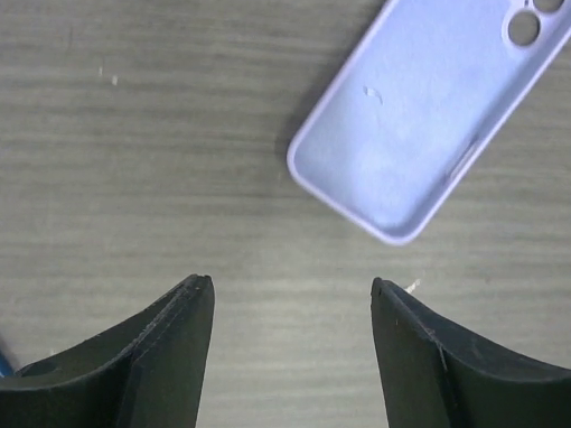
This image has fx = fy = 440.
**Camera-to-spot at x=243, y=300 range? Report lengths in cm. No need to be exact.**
approximately 23 cm

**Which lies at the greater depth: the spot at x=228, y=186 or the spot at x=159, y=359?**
the spot at x=228, y=186

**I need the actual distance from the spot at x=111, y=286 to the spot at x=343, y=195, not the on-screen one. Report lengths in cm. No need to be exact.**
approximately 12 cm

